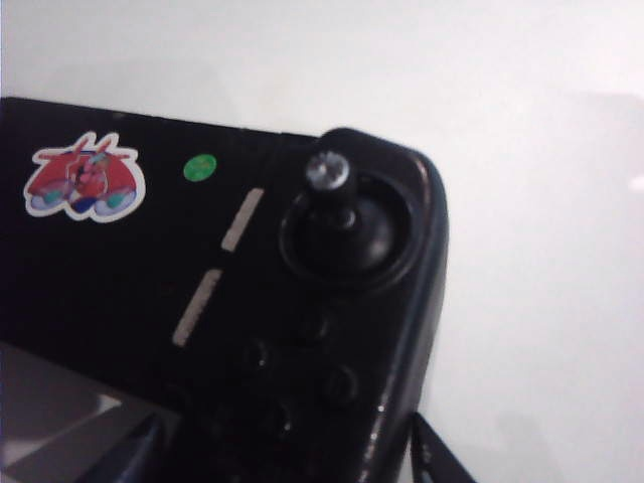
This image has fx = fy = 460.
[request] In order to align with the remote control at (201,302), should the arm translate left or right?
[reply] left
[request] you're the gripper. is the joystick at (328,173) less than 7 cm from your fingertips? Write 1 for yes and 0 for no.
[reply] 1
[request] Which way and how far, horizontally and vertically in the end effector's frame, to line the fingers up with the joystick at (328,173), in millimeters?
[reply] 9 mm to the right, 49 mm up
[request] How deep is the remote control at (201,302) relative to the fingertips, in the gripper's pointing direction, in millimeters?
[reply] 19 mm
